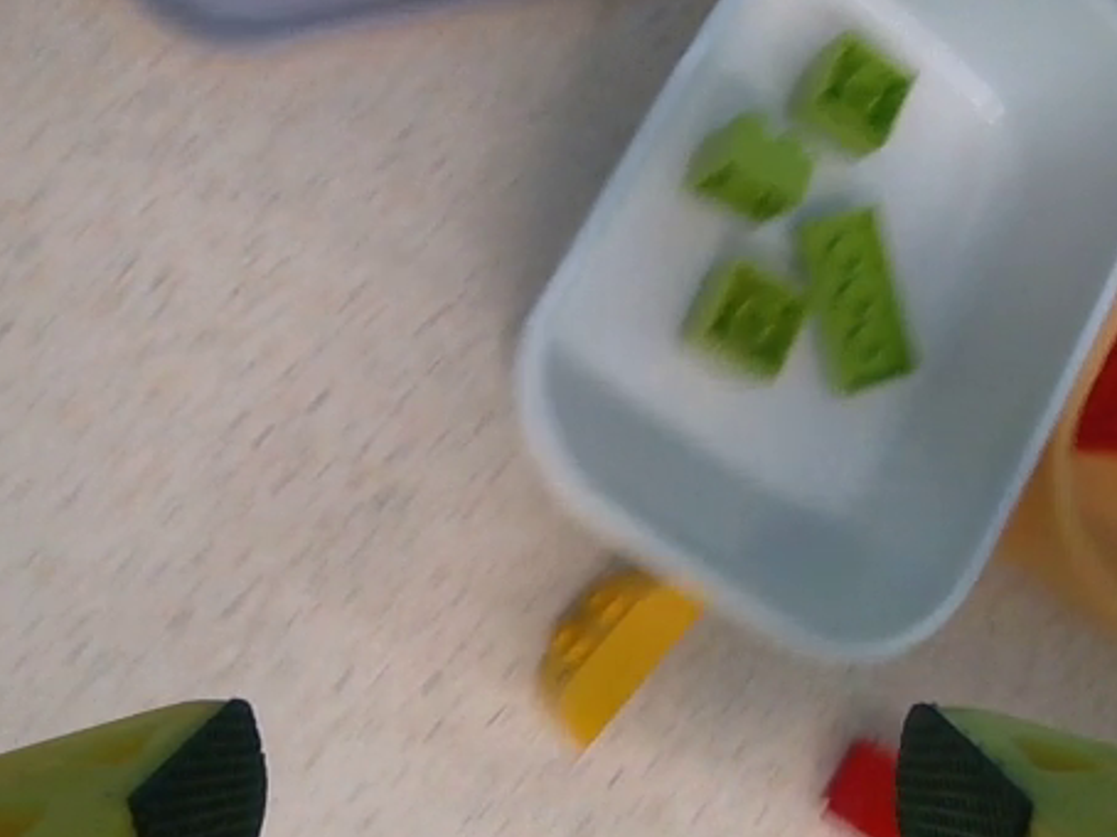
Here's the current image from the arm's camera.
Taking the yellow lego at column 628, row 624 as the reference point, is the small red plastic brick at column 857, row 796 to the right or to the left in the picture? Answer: right
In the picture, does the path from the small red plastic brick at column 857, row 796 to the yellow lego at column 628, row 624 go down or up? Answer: up
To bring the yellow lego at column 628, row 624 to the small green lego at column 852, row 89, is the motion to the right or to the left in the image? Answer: right
